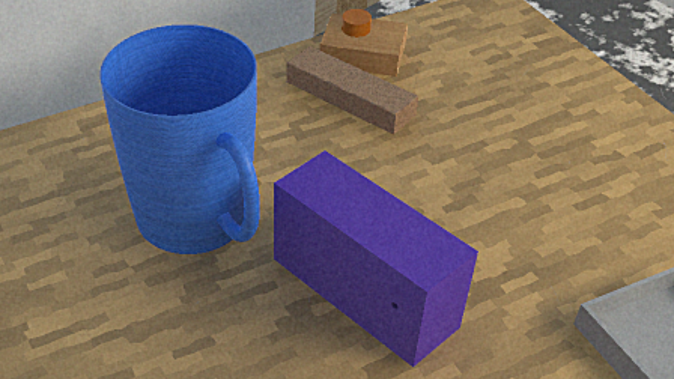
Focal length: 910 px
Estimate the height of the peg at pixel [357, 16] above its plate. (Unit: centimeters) 1.2cm.
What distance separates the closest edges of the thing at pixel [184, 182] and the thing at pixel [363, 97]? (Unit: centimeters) 12.3cm.
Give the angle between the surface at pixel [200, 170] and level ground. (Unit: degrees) 87 degrees.
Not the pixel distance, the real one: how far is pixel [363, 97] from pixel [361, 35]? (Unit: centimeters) 8.2cm.
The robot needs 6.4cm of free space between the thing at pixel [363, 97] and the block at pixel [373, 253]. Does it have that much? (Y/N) Y.
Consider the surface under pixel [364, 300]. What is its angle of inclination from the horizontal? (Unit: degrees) 90 degrees.
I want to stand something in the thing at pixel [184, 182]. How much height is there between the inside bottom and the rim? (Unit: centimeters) 12.4cm.
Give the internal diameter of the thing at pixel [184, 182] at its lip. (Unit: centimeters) 9.5cm.
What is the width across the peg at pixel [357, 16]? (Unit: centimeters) 2.4cm.
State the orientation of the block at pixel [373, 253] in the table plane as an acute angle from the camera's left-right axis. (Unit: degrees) 44 degrees.
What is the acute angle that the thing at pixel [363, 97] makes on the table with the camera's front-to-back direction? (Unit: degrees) 56 degrees.
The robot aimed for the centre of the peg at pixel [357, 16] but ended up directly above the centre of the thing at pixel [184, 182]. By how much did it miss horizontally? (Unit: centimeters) 24.2cm.
